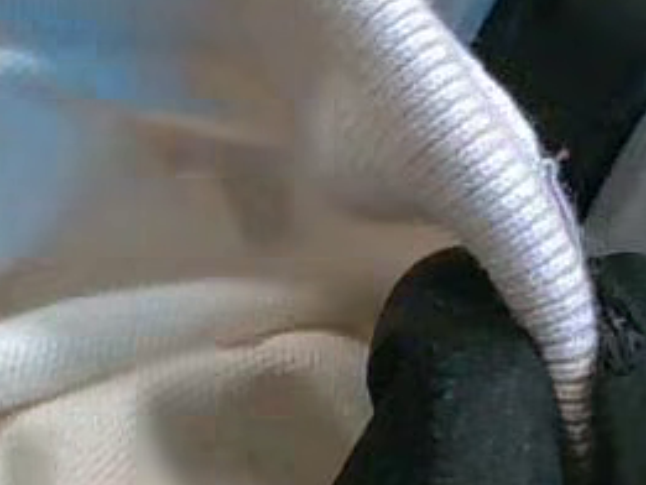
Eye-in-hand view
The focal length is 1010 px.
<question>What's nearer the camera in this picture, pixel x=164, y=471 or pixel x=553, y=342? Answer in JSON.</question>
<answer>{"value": "pixel x=553, y=342"}</answer>
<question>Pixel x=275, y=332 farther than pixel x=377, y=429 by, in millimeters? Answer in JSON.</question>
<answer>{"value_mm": 43}</answer>
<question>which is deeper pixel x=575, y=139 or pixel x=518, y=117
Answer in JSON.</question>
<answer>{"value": "pixel x=575, y=139"}</answer>
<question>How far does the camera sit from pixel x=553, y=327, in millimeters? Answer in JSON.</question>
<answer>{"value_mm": 72}</answer>
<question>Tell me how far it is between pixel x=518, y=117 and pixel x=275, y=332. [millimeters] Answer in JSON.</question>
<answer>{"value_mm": 47}</answer>
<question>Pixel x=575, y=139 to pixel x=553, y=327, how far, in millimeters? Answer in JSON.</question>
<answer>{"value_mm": 66}</answer>
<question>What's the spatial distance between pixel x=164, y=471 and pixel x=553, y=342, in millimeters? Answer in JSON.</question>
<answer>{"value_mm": 53}</answer>
